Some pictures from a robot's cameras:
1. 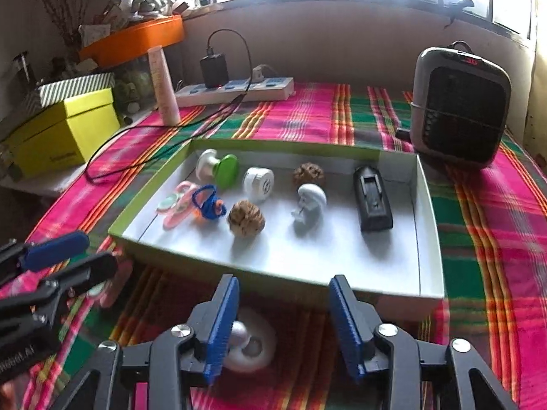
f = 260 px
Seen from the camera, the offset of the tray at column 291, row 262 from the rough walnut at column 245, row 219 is 3 cm to the right, 3 cm down and 0 cm forward.
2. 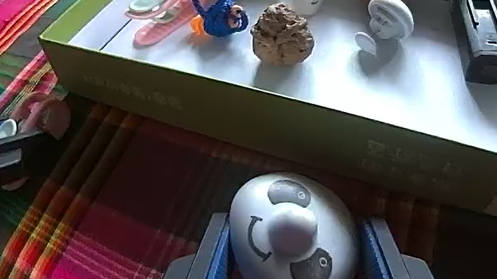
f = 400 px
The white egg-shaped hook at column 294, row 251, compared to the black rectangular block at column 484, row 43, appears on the left side in the image.
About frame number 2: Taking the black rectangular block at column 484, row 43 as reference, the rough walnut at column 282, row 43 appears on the left side in the photo.
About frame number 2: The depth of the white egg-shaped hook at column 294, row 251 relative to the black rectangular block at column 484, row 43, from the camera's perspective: closer.
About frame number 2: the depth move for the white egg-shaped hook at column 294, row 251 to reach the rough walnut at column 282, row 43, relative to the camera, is farther
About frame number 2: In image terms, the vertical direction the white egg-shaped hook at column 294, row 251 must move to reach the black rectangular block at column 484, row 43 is up.
